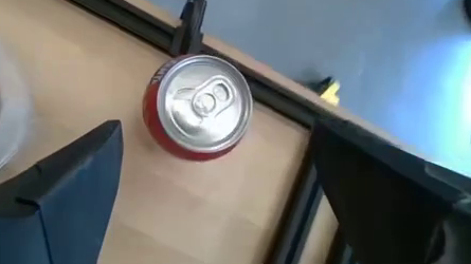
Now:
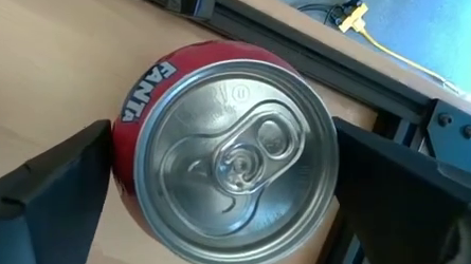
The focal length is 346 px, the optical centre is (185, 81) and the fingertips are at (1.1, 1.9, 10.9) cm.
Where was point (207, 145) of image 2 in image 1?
[190, 92]
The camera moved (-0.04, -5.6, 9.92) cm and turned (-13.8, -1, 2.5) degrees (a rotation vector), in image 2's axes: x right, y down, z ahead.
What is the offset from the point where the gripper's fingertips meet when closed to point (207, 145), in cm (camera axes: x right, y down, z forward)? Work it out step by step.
Match in image 1: (190, 92)
Lens distortion: small
Corrected for the turn = (190, 92) rotated by (13.8, 1, -2.5) degrees = (195, 7)
Shift in y = 7 - 145 = -138 px
Pixels from centre = 7 - 81 = -74 px
Depth = (focal length × move down - pixels from centre × move ahead) / shift = (346 × (-5.6) - (-74) × 9.92) / (-138) = (-1937.6 - (-734.08)) / (-138) = -1203.52 / (-138) = 8.7 cm
Right of the camera = (x - centre x) × depth / focal length = (207 - 185) × 8.7 / 346 = 0.6 cm
Down from the camera = (y - centre y) × depth / focal length = (145 - 81) × 8.7 / 346 = 1.6 cm
Offset = (right, down, depth) - fingertips = (0.6, 1.6, 8.7) - (1.1, 1.9, 10.9) = (-0.5, -0.3, -2.2) cm
Between the fingers? yes
